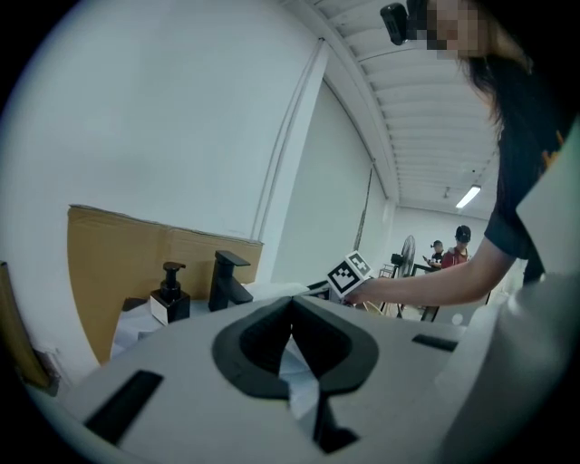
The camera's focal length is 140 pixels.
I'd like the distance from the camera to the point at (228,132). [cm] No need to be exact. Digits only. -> 37
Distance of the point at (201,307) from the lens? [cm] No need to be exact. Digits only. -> 31
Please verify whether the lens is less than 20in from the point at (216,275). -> Yes.
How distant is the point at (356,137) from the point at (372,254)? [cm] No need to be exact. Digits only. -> 244
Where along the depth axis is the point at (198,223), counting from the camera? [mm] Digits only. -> 359
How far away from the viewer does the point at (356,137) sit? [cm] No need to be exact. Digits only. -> 144
